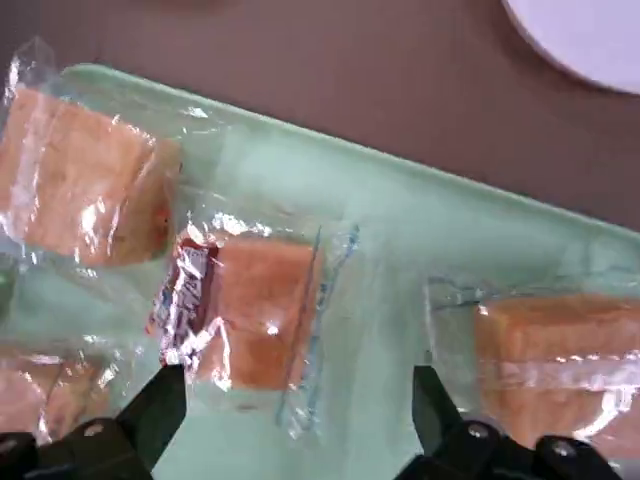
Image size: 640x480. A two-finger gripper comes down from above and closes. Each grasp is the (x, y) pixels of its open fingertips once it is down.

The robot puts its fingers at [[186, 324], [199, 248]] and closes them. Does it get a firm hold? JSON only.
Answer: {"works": false, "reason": "too_narrow"}

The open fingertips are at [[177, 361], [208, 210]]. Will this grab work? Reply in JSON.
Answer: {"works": true}

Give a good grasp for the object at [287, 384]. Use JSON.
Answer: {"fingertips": [[192, 375], [207, 213]]}

